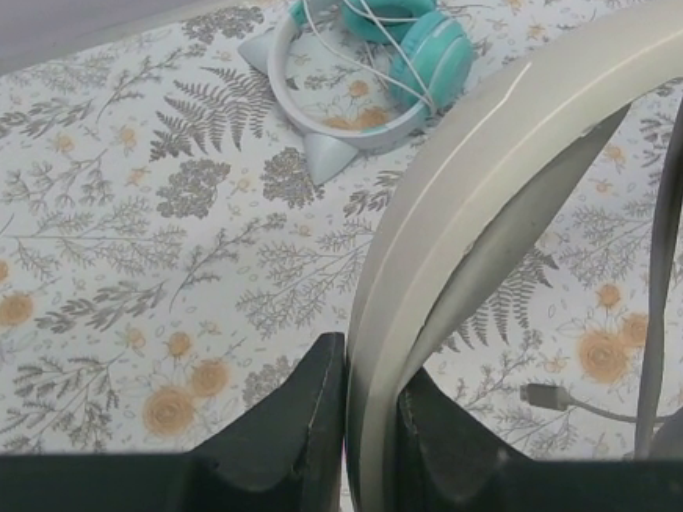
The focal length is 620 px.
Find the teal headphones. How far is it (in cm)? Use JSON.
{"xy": [387, 3], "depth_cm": 55.5}
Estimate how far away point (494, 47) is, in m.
0.63
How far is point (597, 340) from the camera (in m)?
0.53
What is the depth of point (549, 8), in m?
0.65
